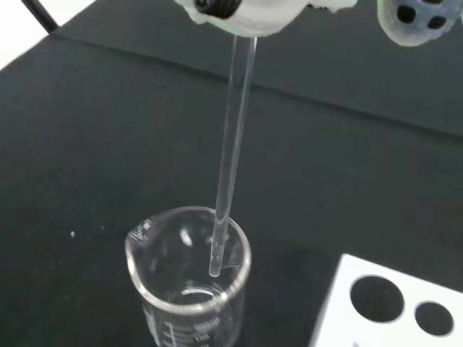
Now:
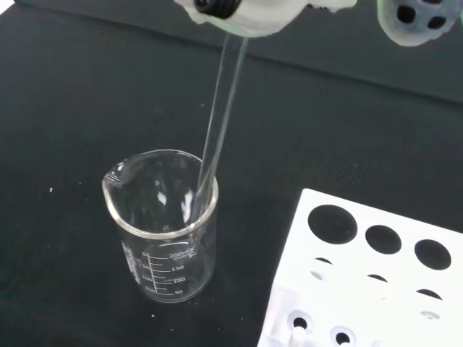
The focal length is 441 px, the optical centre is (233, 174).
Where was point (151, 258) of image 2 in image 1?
[174, 328]
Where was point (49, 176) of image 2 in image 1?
[71, 219]
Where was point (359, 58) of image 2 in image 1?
[397, 98]
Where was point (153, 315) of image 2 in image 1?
out of view
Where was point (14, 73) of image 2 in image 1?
[41, 107]
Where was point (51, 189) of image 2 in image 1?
[72, 233]
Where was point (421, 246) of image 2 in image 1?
out of view
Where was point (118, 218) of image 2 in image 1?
[140, 286]
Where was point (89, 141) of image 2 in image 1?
[113, 182]
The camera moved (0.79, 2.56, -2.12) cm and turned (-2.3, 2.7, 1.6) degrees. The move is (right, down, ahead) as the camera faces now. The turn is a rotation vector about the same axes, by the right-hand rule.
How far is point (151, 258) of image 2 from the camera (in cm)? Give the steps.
Same point in image 1: (174, 328)
Lens distortion: small
Without the rotation = (174, 328) rotated by (2.3, -2.7, -1.6) degrees = (158, 311)
Parallax in y = 311 − 258 = 53 px
Pixels from centre = 311 − 174 = 137 px
Depth = (focal length × move down − pixels from centre × move ahead) / parallax = (441 × 2.56 − 137 × (-2.12)) / 53 = (1128.96 − (-290.44)) / 53 = 1419.4 / 53 = 26.8 cm
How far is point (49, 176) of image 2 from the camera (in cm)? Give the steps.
Same point in image 1: (71, 219)
Lens distortion: small
Without the rotation = (71, 219) rotated by (2.3, -2.7, -1.6) degrees = (49, 207)
Parallax in y = 207 − 176 = 31 px
Pixels from centre = 207 − 174 = 33 px
Depth = (focal length × move down − pixels from centre × move ahead) / parallax = (441 × 2.56 − 33 × (-2.12)) / 31 = (1128.96 − (-69.96)) / 31 = 1198.92 / 31 = 38.7 cm
